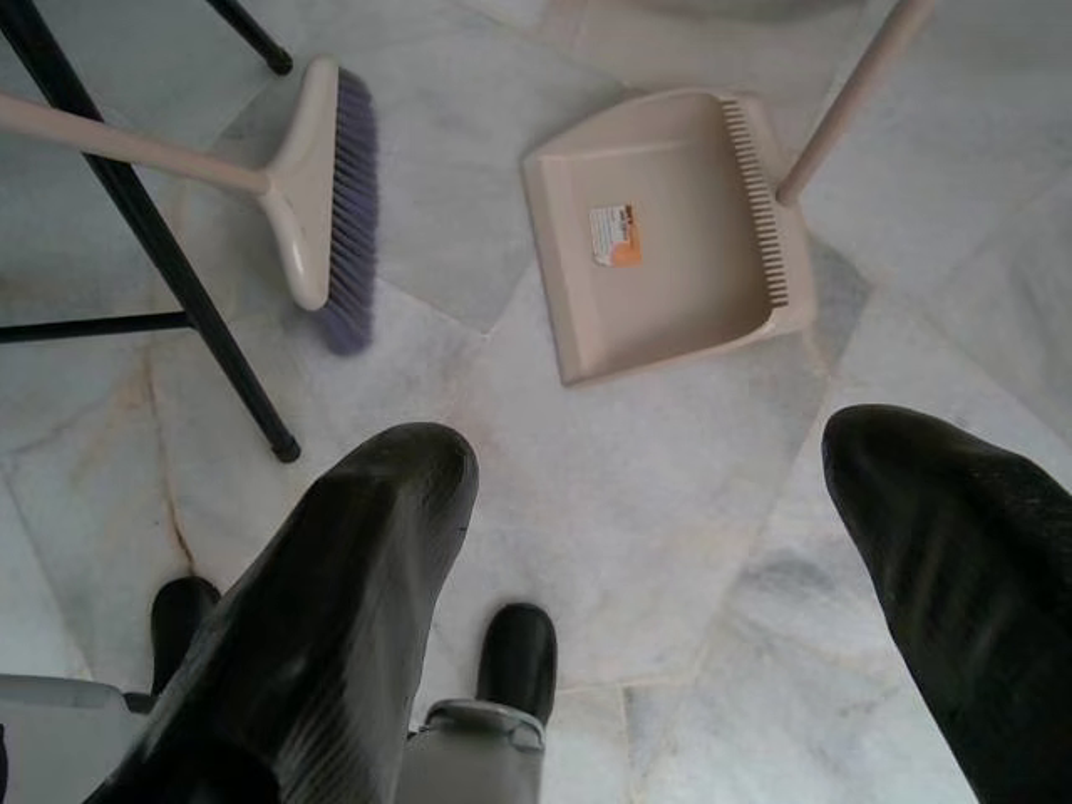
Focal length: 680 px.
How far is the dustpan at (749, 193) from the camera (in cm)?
65.8
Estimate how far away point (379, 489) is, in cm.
7.4
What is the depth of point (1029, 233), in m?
0.696
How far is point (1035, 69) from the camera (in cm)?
73.3
